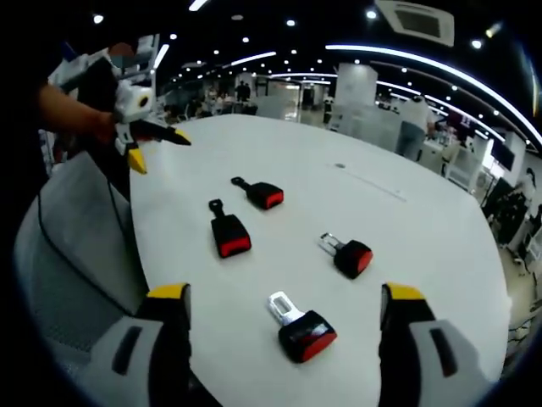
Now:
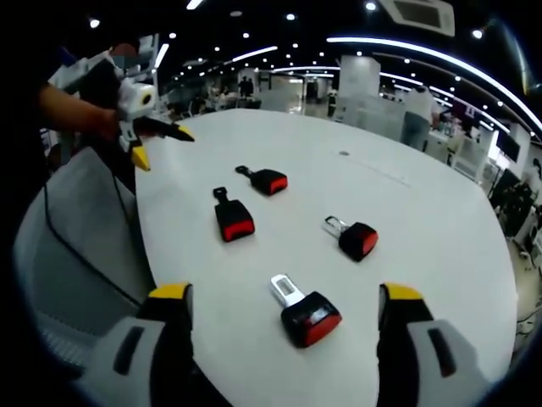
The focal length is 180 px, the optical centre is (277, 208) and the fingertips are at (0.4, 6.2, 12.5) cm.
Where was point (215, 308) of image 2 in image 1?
[213, 323]
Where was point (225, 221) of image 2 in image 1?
[222, 237]
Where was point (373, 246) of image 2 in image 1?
[368, 263]
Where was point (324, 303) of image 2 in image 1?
[320, 322]
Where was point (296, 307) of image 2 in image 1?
[293, 325]
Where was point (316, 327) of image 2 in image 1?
[312, 344]
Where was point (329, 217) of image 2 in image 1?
[324, 234]
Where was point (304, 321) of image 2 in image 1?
[300, 339]
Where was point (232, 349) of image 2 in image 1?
[231, 364]
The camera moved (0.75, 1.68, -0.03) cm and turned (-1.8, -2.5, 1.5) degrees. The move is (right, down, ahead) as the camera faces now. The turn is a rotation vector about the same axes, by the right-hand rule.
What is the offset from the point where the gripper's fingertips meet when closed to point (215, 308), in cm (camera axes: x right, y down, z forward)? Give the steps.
Same point in image 1: (213, 323)
Lens distortion: too large to triangulate
Depth ~ 17.0 cm
Right of the camera ~ -6.9 cm
Down from the camera ~ 11.2 cm
From the fingertips = (right, down, depth) - fingertips = (-6.9, 11.2, 17.0) - (0.4, 6.2, 12.5) = (-7.3, 5.0, 4.5) cm
Would the fingertips close on that exact spot? no
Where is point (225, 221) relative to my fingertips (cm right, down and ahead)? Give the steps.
Same point in image 1: (222, 237)
Lens distortion: too large to triangulate
Depth ~ 24.5 cm
Right of the camera ~ -7.3 cm
Down from the camera ~ 1.9 cm
From the fingertips = (right, down, depth) - fingertips = (-7.3, 1.9, 24.5) - (0.4, 6.2, 12.5) = (-7.7, -4.3, 12.0) cm
Would the fingertips close on that exact spot? no
